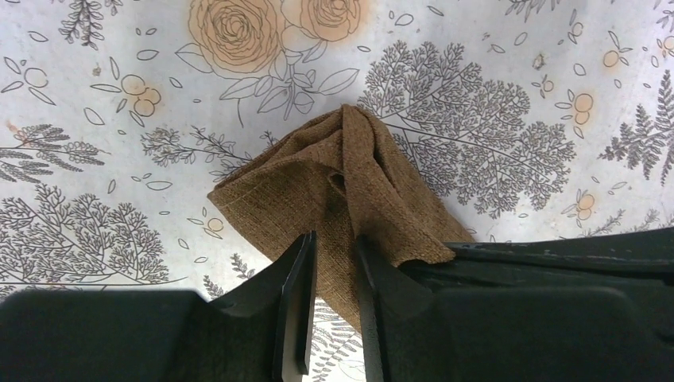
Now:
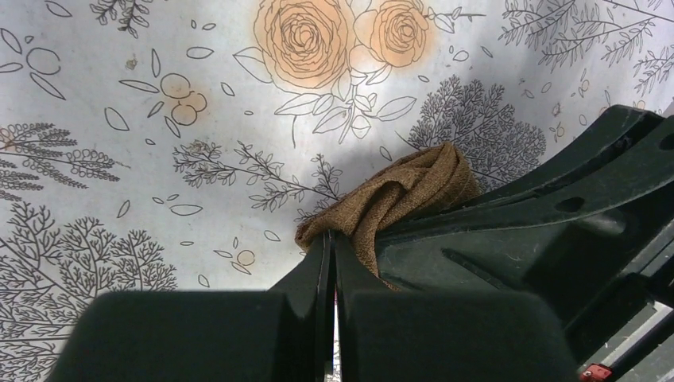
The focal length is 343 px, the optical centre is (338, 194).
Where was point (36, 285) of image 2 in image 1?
[61, 244]
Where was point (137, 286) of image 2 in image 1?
[132, 247]
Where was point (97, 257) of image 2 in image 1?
[99, 224]
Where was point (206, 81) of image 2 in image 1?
[157, 78]
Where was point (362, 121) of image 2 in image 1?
[304, 97]
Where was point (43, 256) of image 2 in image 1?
[62, 223]
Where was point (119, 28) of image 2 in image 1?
[82, 44]
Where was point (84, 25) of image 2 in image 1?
[58, 46]
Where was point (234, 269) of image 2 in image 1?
[207, 234]
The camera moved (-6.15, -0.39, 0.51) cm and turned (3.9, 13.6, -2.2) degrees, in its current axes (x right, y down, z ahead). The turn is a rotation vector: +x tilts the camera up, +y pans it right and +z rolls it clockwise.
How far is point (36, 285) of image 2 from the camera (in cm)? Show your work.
Same point in image 1: (61, 244)
Lens distortion: small
With the camera's turn undone = (61, 244) rotated by (-3.9, -13.6, 2.2) degrees = (-118, 270)
Disparity in x = -118 − 36 = -154 px
Pixels from centre = -118 − 338 = -456 px
Depth = (focal length × move right − pixels from centre × move ahead) ÷ disparity = (343 × (-6.15) − (-456) × 0.51) ÷ (-154) = (-2109.45 − (-232.56)) ÷ (-154) = -1876.89 ÷ (-154) = 12.2 cm
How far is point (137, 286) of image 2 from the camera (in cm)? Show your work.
Same point in image 1: (132, 247)
Lens distortion: small
With the camera's turn undone = (132, 247) rotated by (-3.9, -13.6, 2.2) degrees = (-7, 273)
Disparity in x = -7 − 137 = -144 px
Pixels from centre = -7 − 338 = -345 px
Depth = (focal length × move right − pixels from centre × move ahead) ÷ disparity = (343 × (-6.15) − (-345) × 0.51) ÷ (-144) = (-2109.45 − (-175.95)) ÷ (-144) = -1933.5 ÷ (-144) = 13.4 cm
